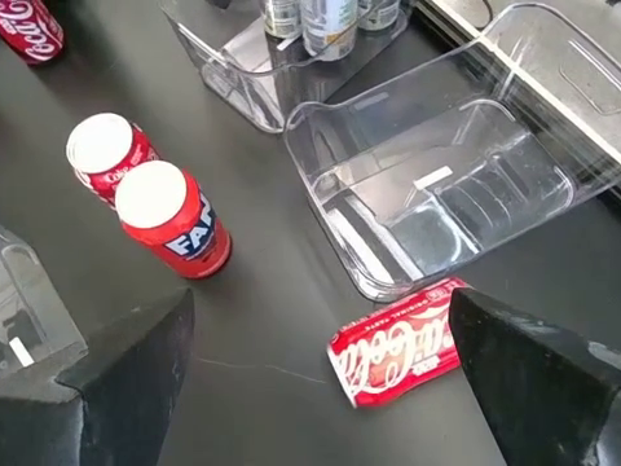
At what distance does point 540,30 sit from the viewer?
38.3 centimetres

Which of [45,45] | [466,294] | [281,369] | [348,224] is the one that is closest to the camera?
[466,294]

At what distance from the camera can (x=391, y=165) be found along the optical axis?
43.9 cm

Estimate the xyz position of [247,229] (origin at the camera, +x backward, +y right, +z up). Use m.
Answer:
(-0.421, -0.064, 0.003)

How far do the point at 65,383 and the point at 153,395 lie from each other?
0.076ft

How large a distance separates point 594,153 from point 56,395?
472 mm

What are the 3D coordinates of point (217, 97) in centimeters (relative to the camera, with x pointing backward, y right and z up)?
(-48.6, -10.9, 15.8)

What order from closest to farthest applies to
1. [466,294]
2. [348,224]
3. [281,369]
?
1. [466,294]
2. [281,369]
3. [348,224]

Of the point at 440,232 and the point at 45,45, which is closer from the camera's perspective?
the point at 440,232

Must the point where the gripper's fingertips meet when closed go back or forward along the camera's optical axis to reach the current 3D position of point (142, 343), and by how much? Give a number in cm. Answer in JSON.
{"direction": "back", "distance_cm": 3.7}

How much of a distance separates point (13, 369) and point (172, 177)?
26.1 cm

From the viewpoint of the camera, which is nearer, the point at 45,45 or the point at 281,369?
the point at 281,369

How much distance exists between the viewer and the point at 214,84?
1.556 feet

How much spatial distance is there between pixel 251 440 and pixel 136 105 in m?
0.390

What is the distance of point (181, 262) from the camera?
353mm

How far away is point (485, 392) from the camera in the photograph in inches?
3.62

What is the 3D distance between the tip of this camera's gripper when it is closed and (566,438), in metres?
0.057

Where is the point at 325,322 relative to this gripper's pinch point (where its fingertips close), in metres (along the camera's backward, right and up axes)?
(-0.273, 0.010, -0.062)

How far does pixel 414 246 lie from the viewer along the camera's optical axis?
0.405 m

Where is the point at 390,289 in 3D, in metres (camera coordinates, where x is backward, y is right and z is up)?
(-0.390, 0.072, -0.052)

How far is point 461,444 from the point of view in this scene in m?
0.341

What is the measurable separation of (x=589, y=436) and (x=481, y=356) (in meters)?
0.028

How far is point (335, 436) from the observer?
1.136 ft

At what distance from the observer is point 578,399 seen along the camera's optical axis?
67 mm

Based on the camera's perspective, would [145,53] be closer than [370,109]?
No

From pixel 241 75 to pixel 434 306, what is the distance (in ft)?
0.852

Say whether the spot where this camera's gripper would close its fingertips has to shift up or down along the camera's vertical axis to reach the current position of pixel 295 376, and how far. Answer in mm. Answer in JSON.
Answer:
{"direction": "down", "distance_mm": 106}
